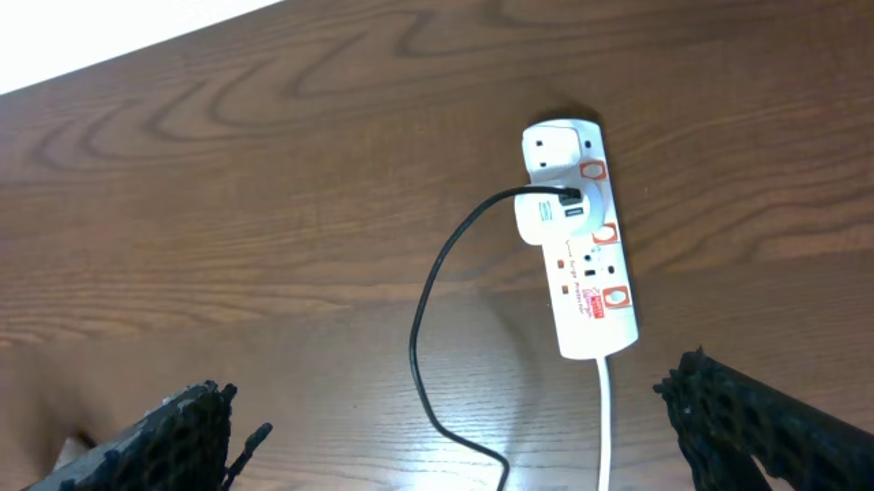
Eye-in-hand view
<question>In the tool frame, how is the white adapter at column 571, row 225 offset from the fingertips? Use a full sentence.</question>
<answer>Move 108 mm to the right, 61 mm down and 253 mm forward.</answer>
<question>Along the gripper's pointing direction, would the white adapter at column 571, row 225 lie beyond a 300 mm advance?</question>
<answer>no</answer>
